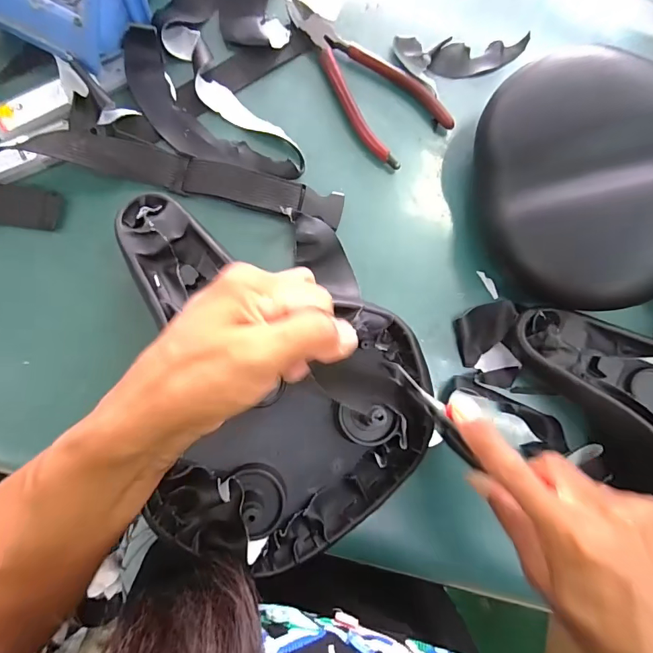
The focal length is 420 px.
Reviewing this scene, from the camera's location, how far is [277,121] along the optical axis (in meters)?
0.321

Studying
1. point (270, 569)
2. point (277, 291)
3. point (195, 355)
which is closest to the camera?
point (195, 355)

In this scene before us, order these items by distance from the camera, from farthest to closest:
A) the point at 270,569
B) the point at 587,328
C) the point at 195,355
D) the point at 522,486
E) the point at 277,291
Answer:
the point at 587,328, the point at 270,569, the point at 522,486, the point at 277,291, the point at 195,355

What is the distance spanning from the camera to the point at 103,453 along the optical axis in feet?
0.586

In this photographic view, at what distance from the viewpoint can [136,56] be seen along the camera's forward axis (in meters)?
0.295

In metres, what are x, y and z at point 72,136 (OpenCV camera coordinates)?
(-0.176, -0.132, 0.276)

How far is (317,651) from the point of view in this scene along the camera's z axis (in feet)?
0.572

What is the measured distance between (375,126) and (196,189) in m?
0.154

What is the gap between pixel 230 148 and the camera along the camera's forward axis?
312mm

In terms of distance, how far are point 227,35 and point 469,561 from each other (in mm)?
446

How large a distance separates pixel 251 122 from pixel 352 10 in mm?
133

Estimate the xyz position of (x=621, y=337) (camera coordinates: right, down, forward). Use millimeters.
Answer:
(209, 6, 310)

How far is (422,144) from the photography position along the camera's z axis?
34.1 cm

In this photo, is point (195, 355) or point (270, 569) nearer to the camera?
point (195, 355)

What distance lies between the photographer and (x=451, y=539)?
0.334 m

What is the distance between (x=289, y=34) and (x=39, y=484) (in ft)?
1.145

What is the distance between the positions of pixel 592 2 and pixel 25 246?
20.46 inches

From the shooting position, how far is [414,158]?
0.340 metres

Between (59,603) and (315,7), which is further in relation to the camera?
(315,7)

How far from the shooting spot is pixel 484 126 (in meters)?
0.318

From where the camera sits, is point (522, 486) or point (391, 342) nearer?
point (522, 486)

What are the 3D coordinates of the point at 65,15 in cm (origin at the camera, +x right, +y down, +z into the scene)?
(-17.2, -20.5, 25.7)

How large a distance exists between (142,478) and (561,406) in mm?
311
